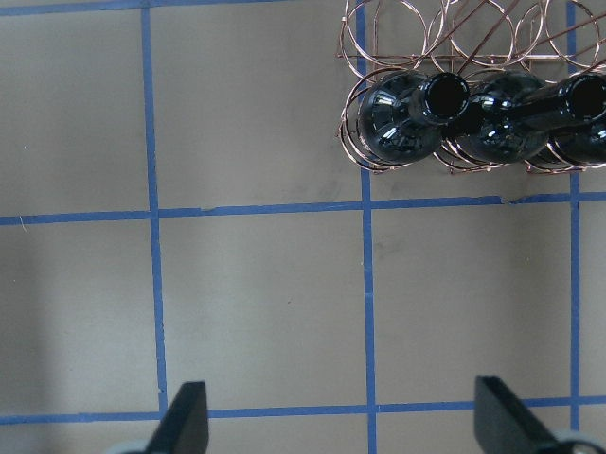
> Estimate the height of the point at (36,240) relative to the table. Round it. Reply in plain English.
The point at (36,240) is 0 inches above the table.
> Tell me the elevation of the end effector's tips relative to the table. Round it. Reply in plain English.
The tool tip's height over the table is 14 inches.
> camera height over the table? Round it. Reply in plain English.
The lens's height over the table is 20 inches.
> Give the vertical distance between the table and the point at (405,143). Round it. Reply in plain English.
Relative to the table, the height of the point at (405,143) is 7 inches.
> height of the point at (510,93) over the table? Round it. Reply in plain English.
Measured up from the table, the point at (510,93) is at 7 inches.
